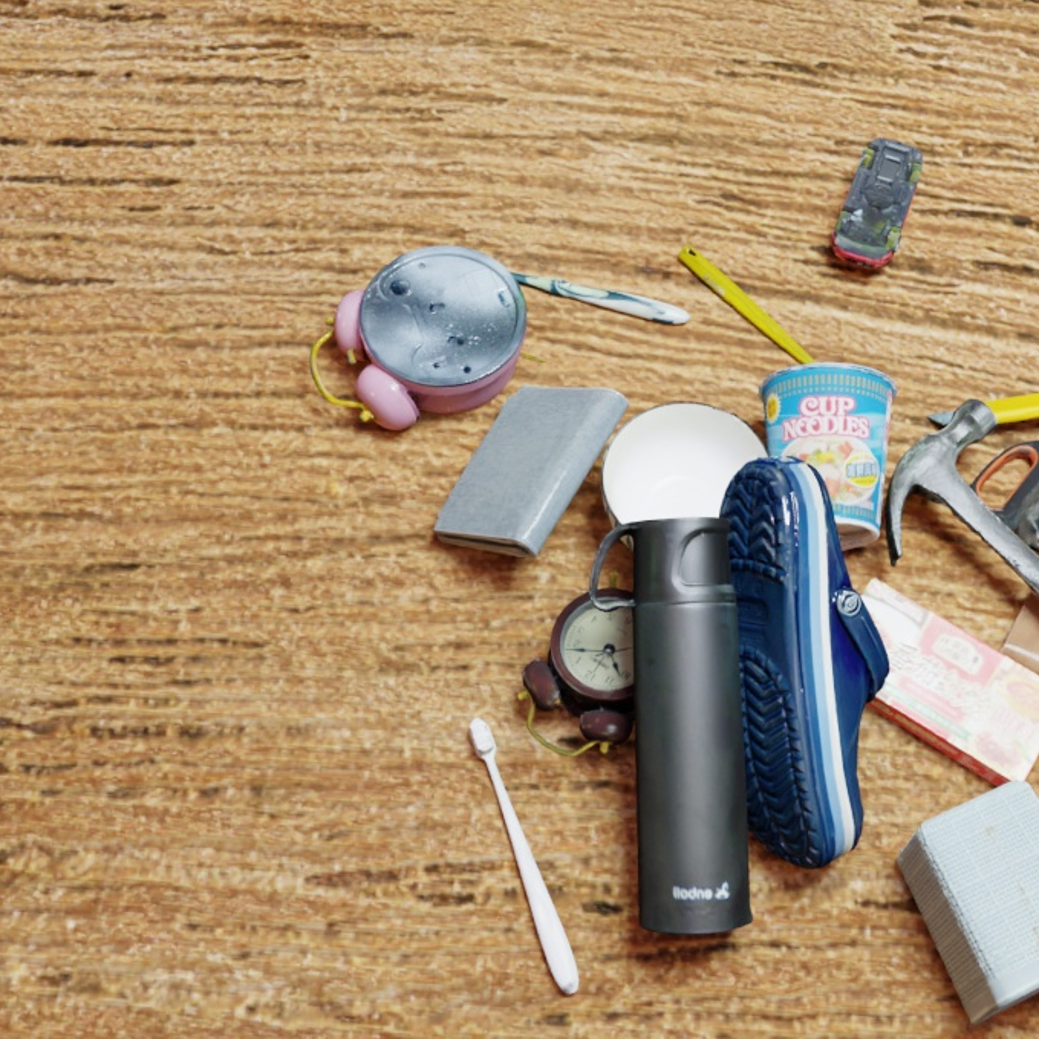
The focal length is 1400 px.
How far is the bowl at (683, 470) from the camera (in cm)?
95.9
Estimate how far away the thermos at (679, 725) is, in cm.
85.2
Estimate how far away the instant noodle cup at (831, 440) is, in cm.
96.9
